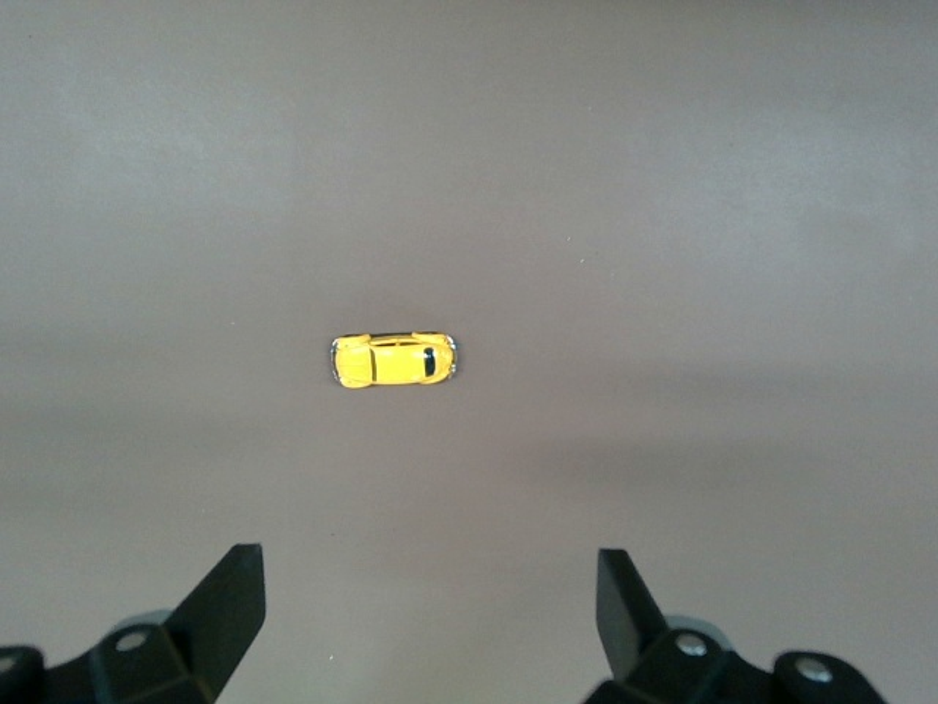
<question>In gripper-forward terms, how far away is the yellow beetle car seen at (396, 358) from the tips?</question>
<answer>33.5 cm</answer>
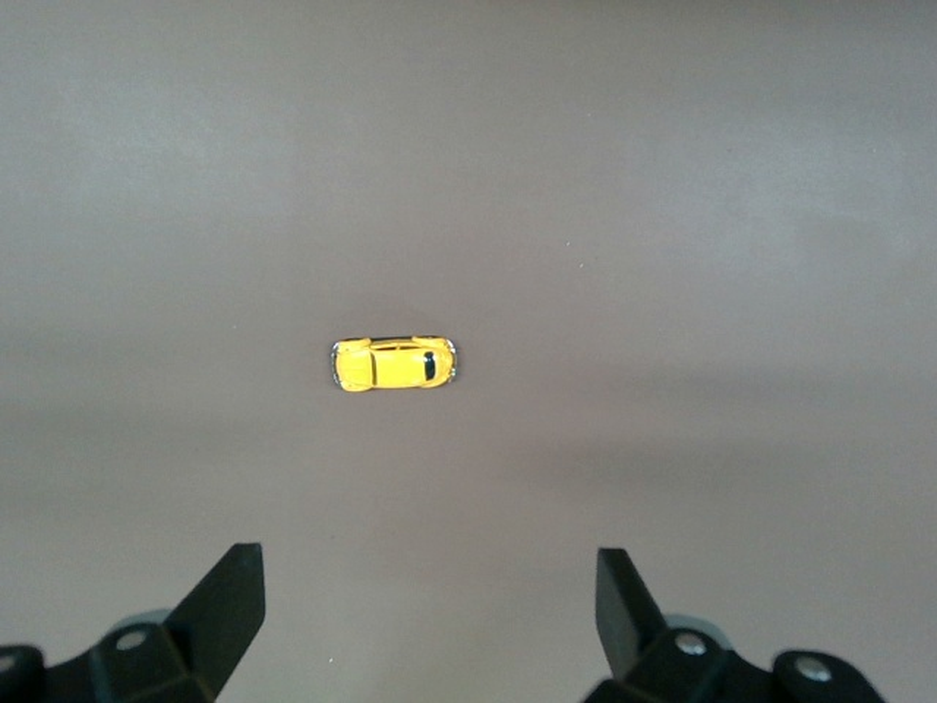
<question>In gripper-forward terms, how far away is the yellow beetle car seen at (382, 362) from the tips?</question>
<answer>33.7 cm</answer>
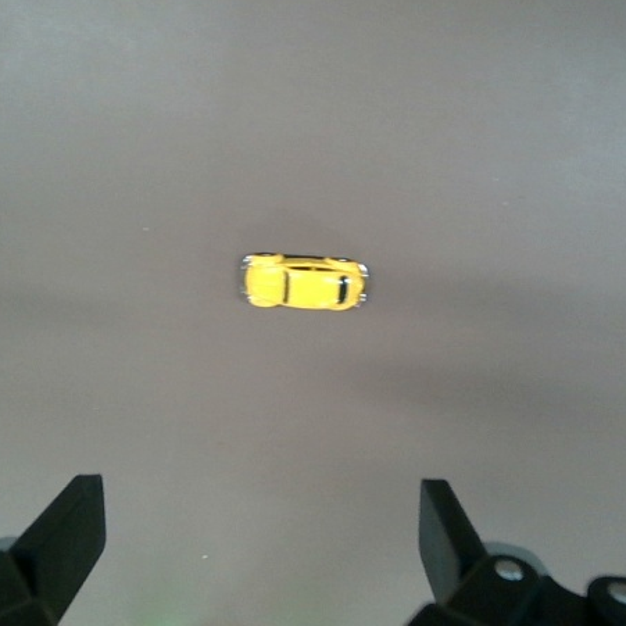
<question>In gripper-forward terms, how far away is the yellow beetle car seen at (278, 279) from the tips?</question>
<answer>31.1 cm</answer>
